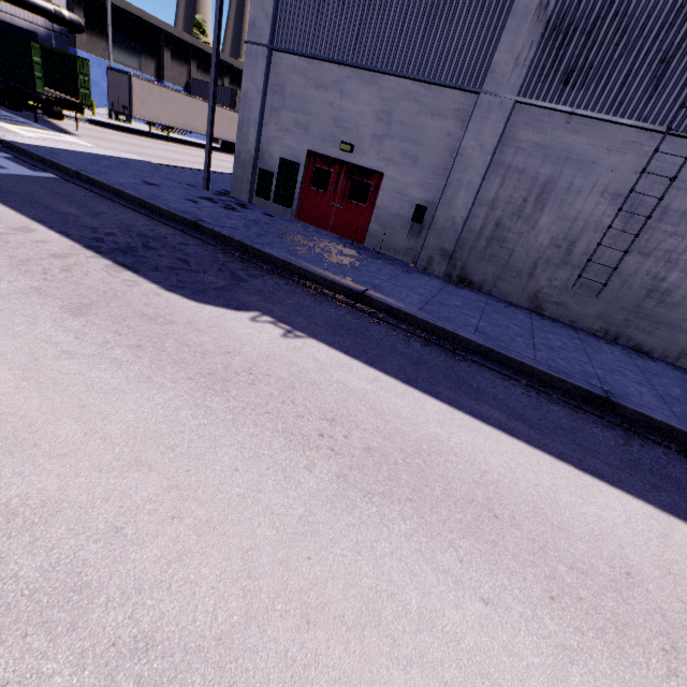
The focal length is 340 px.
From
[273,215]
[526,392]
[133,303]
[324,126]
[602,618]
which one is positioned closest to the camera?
[602,618]

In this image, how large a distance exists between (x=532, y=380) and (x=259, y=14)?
1364 cm

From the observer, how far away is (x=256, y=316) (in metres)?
5.87

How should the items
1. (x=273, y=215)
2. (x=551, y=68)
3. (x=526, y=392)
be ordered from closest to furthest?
(x=526, y=392), (x=551, y=68), (x=273, y=215)

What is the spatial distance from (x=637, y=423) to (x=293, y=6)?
567 inches

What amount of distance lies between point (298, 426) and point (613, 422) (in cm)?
555

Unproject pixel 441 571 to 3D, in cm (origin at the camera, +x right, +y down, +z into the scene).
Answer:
(80, 187, 281)

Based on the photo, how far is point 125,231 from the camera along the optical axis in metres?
7.78

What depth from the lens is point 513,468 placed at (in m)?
4.18

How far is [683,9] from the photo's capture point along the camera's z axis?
24.2 ft

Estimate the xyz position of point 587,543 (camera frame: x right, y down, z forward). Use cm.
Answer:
(247, 202, 347)

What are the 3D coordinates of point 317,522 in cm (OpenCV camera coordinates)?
(-22, 151, 290)

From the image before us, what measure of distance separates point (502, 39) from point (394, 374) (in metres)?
9.30

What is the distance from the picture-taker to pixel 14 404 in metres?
3.11

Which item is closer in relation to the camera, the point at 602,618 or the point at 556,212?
the point at 602,618

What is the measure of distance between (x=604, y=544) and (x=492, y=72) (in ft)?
34.9

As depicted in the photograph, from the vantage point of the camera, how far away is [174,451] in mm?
3129

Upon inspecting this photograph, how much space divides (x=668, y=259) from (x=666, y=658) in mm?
9535

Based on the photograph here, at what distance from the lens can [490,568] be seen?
295 centimetres

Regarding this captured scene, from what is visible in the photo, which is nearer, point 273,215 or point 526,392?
point 526,392

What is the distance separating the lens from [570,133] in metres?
8.80

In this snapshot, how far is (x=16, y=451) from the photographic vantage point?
9.00 feet

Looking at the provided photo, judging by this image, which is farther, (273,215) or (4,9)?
(4,9)
